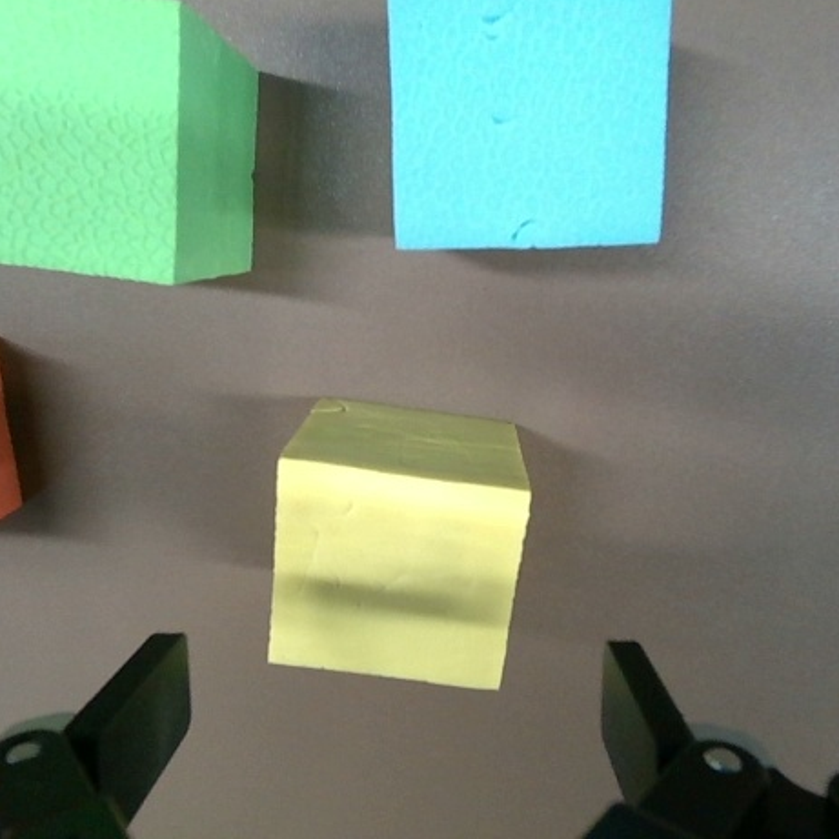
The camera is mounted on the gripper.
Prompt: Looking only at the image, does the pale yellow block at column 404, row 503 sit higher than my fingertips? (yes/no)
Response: yes

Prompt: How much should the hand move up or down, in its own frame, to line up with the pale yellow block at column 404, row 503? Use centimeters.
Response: 3.8 cm up

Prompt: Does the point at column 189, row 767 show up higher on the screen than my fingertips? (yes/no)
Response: no

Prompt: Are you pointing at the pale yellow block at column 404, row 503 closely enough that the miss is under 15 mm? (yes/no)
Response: no

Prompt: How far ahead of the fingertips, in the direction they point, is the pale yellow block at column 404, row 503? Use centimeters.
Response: 1.6 cm

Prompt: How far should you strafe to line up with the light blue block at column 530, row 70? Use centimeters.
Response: 2.9 cm right

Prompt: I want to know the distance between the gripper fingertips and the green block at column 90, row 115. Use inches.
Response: 5.7 in

